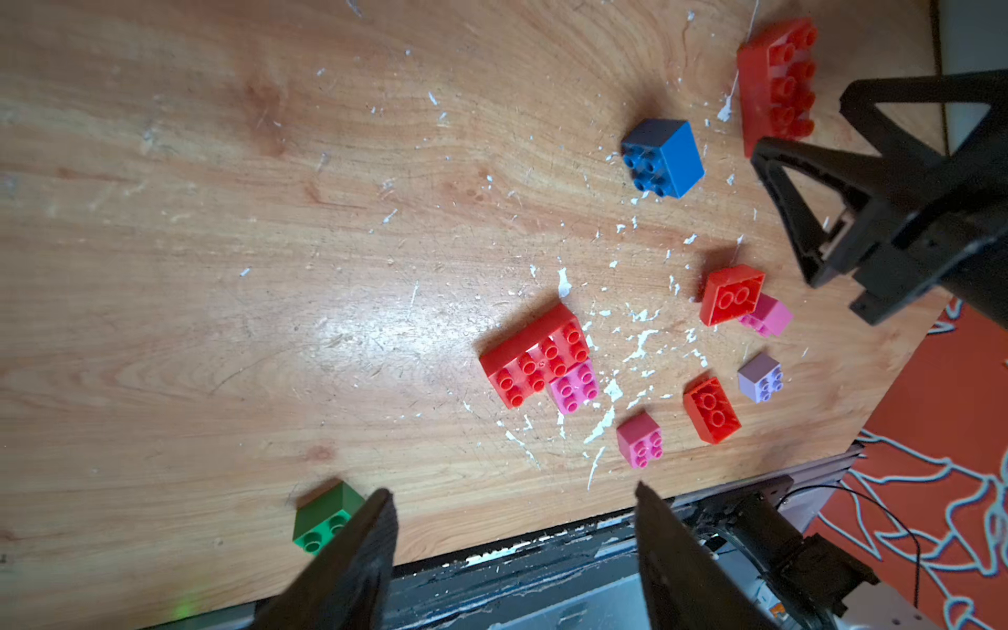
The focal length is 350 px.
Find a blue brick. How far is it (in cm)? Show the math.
Position in the image: (659, 145)
Opposite edges: (649, 118), (674, 196)
Size in the image = sqrt((674 - 649)^2 + (196 - 118)^2) = 82 px
True size: about 4.1 cm
Distance = focal length * true size / size in the image = 350 * 4.1 / 82 = 17.5 cm
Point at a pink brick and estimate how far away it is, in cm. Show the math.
Position in the image: (575, 390)
Opposite edges: (555, 400), (595, 375)
Size in the image = sqrt((595 - 555)^2 + (400 - 375)^2) = 47 px
True size: about 3.1 cm
Distance = focal length * true size / size in the image = 350 * 3.1 / 47 = 23.1 cm
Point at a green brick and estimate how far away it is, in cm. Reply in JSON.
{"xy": [320, 519], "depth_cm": 20.6}
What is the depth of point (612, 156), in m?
0.199
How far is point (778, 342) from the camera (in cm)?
35.1
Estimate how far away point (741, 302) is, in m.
0.264
